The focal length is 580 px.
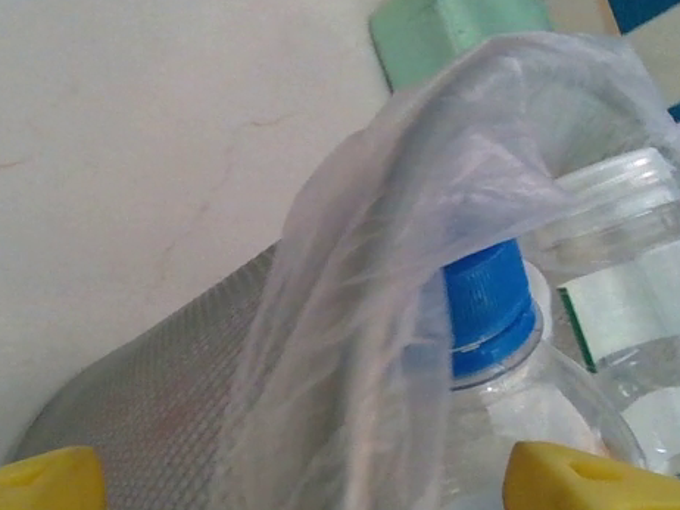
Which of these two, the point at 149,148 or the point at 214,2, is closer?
the point at 149,148

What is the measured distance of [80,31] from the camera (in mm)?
379

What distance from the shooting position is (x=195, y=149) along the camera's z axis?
414mm

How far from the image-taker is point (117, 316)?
0.337 m

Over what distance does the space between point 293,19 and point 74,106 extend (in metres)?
0.250

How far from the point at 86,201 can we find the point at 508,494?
318 millimetres

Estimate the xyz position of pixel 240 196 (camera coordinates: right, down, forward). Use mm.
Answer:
(-74, -43, 428)

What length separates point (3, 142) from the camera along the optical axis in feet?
1.056

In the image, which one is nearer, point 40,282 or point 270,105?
point 40,282

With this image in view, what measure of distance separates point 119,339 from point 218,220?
0.115 meters

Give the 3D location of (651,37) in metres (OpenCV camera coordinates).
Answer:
(0.381, -0.267, 0.740)

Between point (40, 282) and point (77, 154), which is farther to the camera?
point (77, 154)

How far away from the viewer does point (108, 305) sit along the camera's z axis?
0.334 metres

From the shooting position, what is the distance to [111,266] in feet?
1.126

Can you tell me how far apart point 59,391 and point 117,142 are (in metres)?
0.166

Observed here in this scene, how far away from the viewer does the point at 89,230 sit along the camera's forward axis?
34.1cm

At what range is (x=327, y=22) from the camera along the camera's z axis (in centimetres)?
56.9

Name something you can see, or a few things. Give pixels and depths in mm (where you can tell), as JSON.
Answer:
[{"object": "mint-green case", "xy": [455, 18], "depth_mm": 556}, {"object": "blue-capped bottle", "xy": [484, 313]}]
